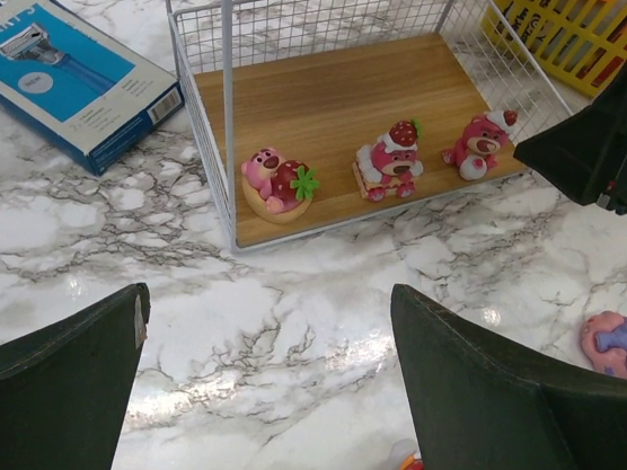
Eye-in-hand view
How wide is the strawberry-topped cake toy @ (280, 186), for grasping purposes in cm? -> 6.2
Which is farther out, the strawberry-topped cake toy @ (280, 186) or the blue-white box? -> blue-white box
